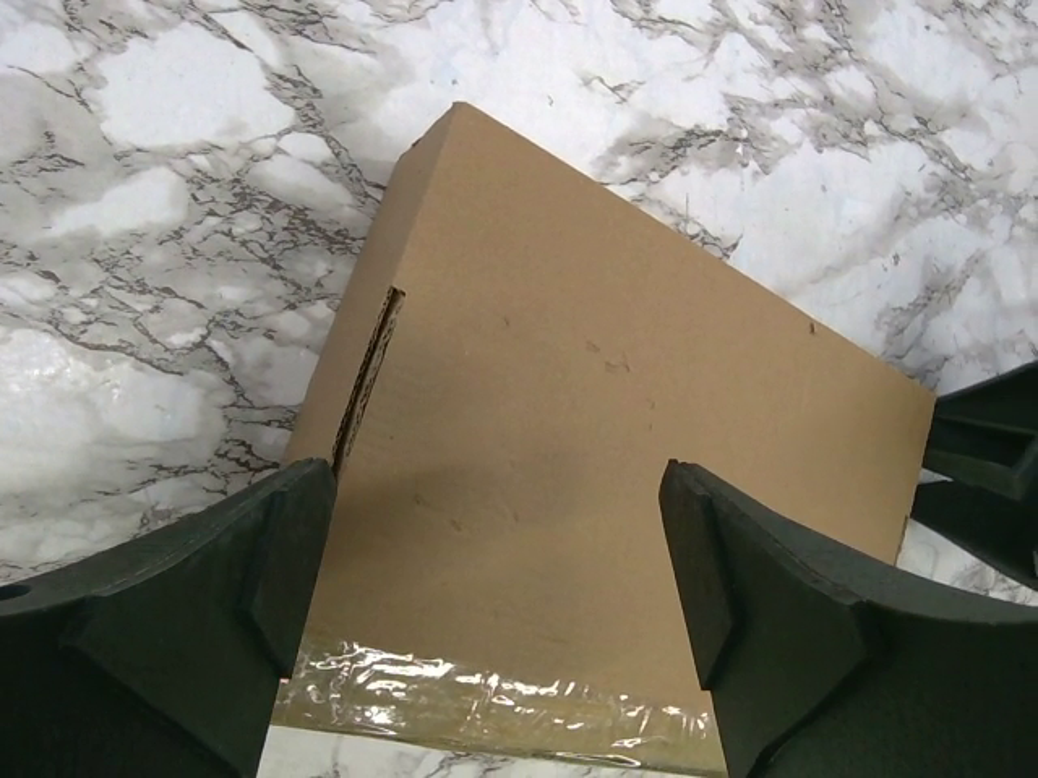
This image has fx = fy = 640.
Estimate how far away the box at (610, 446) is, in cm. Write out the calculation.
True size ≈ 15.8 cm
Opposite edges: (518, 678), (692, 245)
Size in pixels = sqrt((692 - 518)^2 + (678 - 245)^2) = 467 px
Distance = focal length * true size / size in pixels = 640 * 15.8 / 467 = 21.7 cm
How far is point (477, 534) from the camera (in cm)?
19.0
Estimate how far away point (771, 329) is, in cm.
24.7
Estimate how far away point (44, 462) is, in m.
0.191
